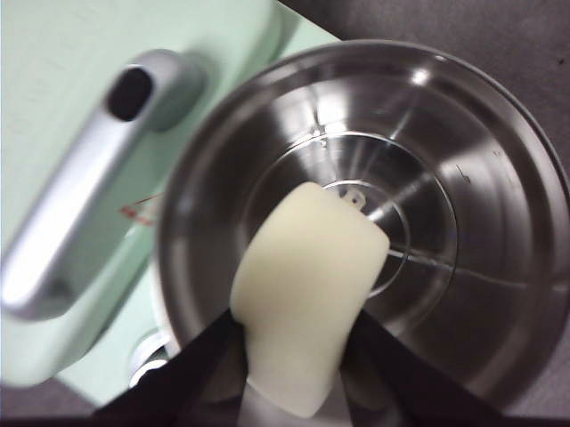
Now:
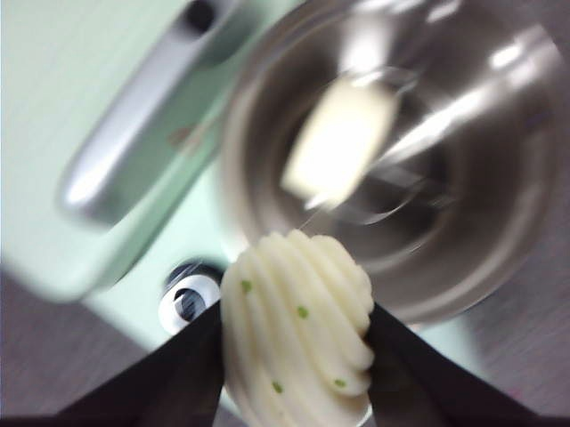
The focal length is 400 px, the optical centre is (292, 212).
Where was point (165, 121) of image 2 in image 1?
[111, 197]
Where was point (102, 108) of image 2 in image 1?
[45, 181]
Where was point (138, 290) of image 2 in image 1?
[106, 362]
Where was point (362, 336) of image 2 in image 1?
on the gripper
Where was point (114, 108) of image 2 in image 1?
[44, 201]
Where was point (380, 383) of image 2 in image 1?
on the gripper
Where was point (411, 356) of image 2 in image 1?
on the gripper
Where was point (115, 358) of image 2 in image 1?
hidden
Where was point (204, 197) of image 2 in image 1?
hidden
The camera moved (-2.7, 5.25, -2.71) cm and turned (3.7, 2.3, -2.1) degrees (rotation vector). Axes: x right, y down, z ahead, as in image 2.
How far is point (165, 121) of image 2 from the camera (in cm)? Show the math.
In image 1: (111, 197)
Lens distortion: small
With the camera's turn undone = (111, 197) rotated by (-3.7, -2.3, 2.1) degrees = (92, 216)
Shift in y = 216 - 121 = 95 px
Pixels from centre = 216 - 212 = 4 px
Depth = (focal length * move down - pixels from centre * move ahead) / shift = (400 * 5.25 - 4 * (-2.71)) / 95 = (2100 - (-10.84)) / 95 = 2110.84 / 95 = 22.2 cm
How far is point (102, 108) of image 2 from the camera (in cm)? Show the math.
In image 1: (45, 181)
Lens distortion: small
With the camera's turn undone = (45, 181) rotated by (-3.7, -2.3, 2.1) degrees = (24, 197)
Shift in y = 197 - 108 = 89 px
Pixels from centre = 197 - 212 = -15 px
Depth = (focal length * move down - pixels from centre * move ahead) / shift = (400 * 5.25 - (-15) * (-2.71)) / 89 = (2100 - 40.65) / 89 = 2059.35 / 89 = 23.1 cm
